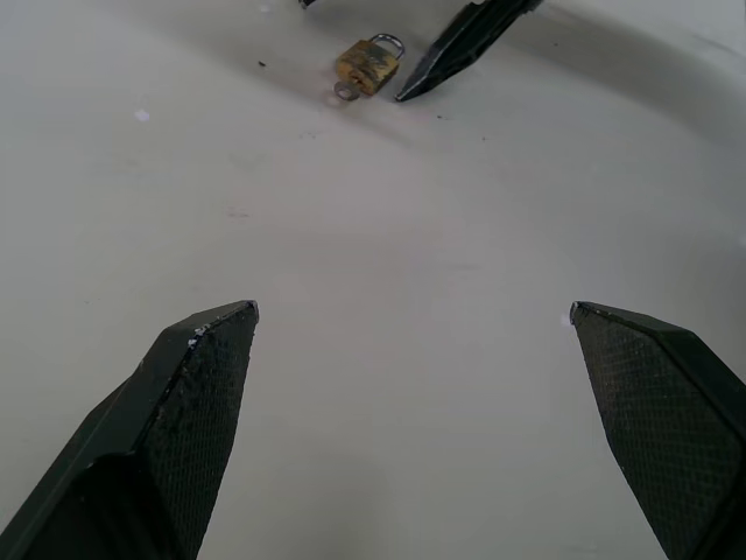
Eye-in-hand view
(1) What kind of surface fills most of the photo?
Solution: It is a smooth, pale grey-white surface with a few small specks and marks.
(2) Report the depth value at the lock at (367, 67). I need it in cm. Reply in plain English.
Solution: The camera sees the lock at (367, 67) at a depth of 20.9 cm.
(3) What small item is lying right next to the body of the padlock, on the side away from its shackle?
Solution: A small round metal ring is next to the padlock's body.
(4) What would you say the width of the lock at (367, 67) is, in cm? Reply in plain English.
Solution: Side to side, the width of the lock at (367, 67) is about 2.3 cm.
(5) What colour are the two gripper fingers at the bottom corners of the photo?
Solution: The gripper fingers are black.
